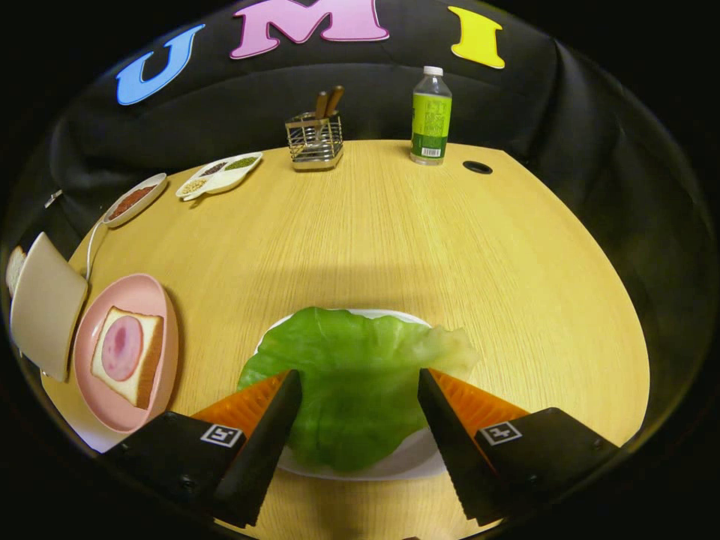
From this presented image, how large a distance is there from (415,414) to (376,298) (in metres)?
0.11

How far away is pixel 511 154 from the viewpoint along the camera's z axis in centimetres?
59.4

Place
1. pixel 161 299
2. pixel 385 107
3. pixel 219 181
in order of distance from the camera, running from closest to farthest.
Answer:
pixel 161 299 → pixel 219 181 → pixel 385 107

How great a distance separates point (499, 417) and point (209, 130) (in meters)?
0.77

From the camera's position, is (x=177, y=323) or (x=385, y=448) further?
(x=177, y=323)

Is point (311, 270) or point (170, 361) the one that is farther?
point (311, 270)

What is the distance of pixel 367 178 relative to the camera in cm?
35.6

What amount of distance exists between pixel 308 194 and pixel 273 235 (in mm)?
101

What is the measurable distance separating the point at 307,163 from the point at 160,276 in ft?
0.98

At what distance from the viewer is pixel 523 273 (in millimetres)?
216

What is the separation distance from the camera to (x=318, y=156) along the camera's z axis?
35.9cm

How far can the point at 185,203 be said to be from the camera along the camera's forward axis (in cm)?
37.0

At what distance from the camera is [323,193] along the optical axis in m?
0.33

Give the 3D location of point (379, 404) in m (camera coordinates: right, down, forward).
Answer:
(0.011, 0.094, 0.128)

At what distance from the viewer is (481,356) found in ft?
0.54

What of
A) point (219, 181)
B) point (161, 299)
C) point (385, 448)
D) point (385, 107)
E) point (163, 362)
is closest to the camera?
point (385, 448)

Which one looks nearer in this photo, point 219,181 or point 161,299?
point 161,299

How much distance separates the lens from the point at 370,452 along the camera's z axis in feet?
0.35

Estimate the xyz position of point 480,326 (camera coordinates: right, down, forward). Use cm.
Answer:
(10.0, 5.3, 18.2)

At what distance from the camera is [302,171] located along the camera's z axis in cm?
39.5

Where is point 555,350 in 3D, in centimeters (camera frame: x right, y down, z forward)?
(17.4, 8.0, 15.5)

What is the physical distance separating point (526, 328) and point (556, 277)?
0.303ft

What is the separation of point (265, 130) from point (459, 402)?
2.224 feet
